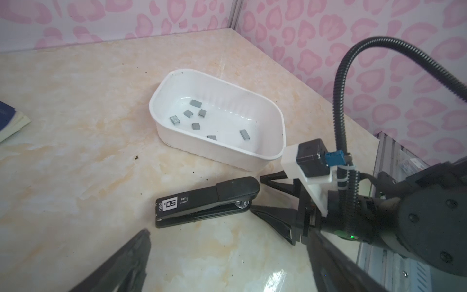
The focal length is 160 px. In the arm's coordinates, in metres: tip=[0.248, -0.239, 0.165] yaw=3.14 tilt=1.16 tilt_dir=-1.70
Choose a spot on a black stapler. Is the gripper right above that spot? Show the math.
Black stapler: at (224, 199)
Going straight down, the gripper lands at: (191, 266)
Offset right in the picture: about 0.029 m
Offset up in the picture: about 0.066 m
Picture right, in the arm's axes = (cos(yaw), sin(yaw)) = (cos(3.14), sin(3.14)) = (-1.000, 0.002)
Picture up, in the arm's axes = (-sin(yaw), cos(yaw)) = (-0.002, -1.000)
Move = offset right * picture right + offset up * picture up = 0.029 * (-1.000, 0.002) + 0.066 * (-0.002, -1.000) = (-0.029, -0.066) m
Goal = tip + move = (0.248, -0.239) + (-0.029, -0.066) = (0.219, -0.305) m
Distance to move = sqrt((-0.029)^2 + (-0.066)^2) = 0.072 m
Lined up (within 0.02 m)? 0.072 >= 0.02, so no
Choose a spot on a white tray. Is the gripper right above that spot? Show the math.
White tray: at (239, 110)
Going straight down, the gripper lands at: (191, 266)
Offset right in the picture: about 0.077 m
Offset up in the picture: about 0.293 m
Picture right, in the arm's axes = (cos(yaw), sin(yaw)) = (cos(3.14), sin(3.14)) = (-1.000, 0.002)
Picture up, in the arm's axes = (-sin(yaw), cos(yaw)) = (-0.002, -1.000)
Move = offset right * picture right + offset up * picture up = 0.077 * (-1.000, 0.002) + 0.293 * (-0.002, -1.000) = (-0.078, -0.293) m
Goal = tip + move = (0.248, -0.239) + (-0.078, -0.293) = (0.170, -0.532) m
Distance to move = sqrt((-0.078)^2 + (-0.293)^2) = 0.303 m
Lined up (within 0.02 m)? 0.303 >= 0.02, so no
